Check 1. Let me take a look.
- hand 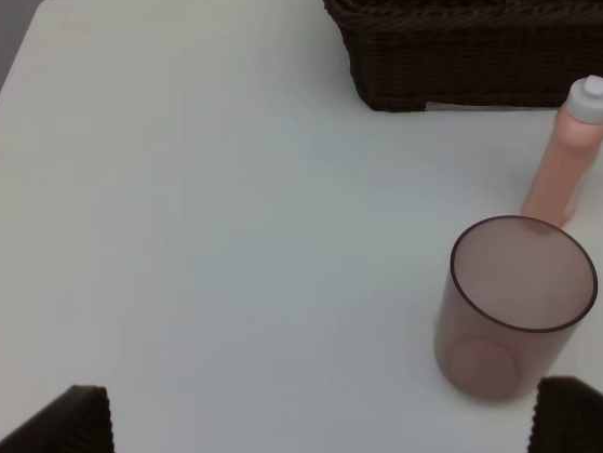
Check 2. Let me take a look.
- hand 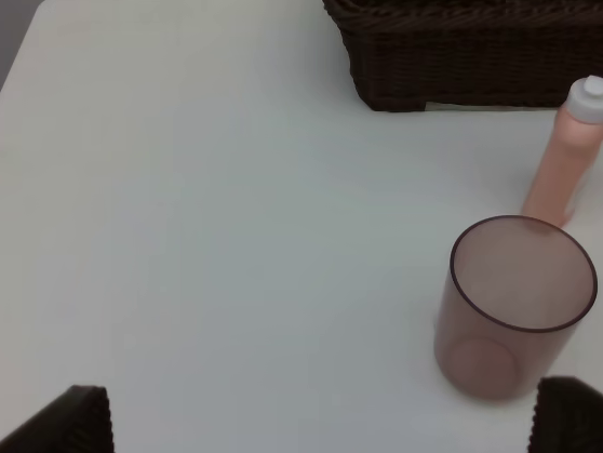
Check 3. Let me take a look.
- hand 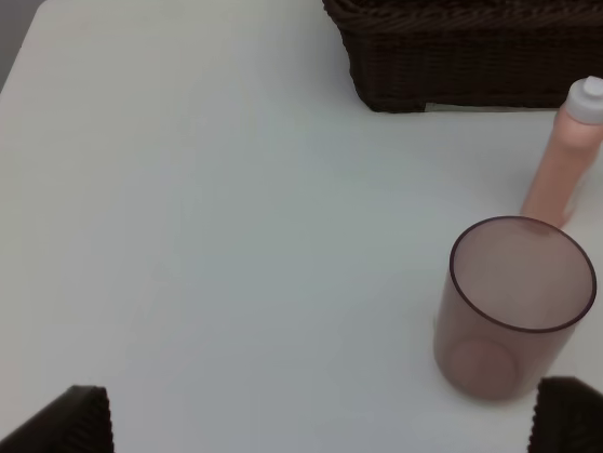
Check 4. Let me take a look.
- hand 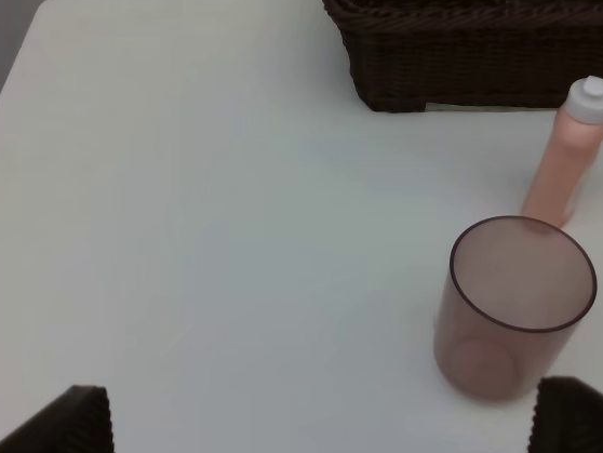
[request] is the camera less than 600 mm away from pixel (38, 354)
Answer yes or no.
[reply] Yes
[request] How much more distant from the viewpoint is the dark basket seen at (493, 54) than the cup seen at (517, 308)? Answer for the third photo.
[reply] 105 mm farther.
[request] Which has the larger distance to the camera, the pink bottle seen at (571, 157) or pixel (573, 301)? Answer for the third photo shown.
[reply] The farther one is the pink bottle seen at (571, 157).
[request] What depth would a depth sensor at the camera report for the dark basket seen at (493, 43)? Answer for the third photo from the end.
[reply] Estimated at 483 mm.
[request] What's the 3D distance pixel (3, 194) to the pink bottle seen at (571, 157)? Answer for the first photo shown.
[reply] 403 mm or so.
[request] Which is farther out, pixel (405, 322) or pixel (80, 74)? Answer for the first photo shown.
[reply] Probably pixel (80, 74).
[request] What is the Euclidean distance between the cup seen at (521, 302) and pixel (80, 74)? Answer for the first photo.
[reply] approx 431 mm
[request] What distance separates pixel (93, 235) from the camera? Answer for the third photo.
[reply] The depth is 474 mm.
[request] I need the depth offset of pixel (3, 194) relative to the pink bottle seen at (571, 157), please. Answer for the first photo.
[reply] Around 93 mm, I think.
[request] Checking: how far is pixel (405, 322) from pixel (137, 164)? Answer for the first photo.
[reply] 246 mm or so.
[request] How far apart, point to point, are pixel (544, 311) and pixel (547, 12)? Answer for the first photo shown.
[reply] It's about 214 mm.
